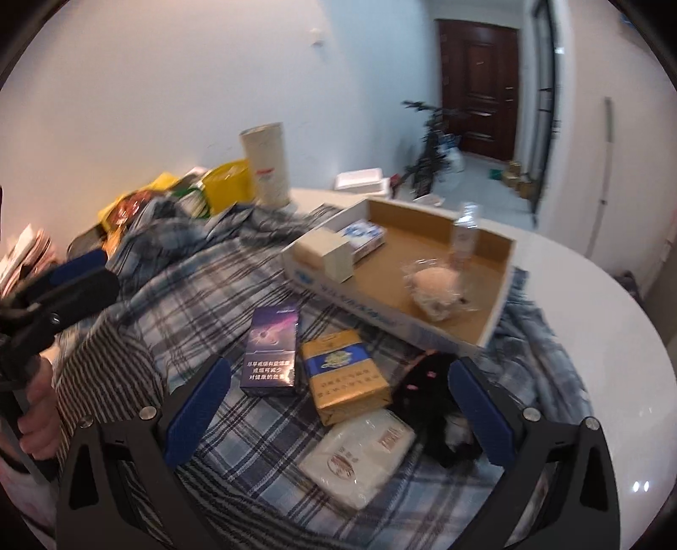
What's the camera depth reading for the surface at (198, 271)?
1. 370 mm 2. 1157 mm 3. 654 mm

1

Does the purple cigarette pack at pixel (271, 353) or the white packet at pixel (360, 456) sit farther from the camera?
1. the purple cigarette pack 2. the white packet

1

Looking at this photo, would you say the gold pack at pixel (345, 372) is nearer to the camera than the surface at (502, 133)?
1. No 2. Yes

2

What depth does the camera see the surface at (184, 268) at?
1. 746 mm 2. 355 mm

2

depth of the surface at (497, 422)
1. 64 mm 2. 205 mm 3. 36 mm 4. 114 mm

1

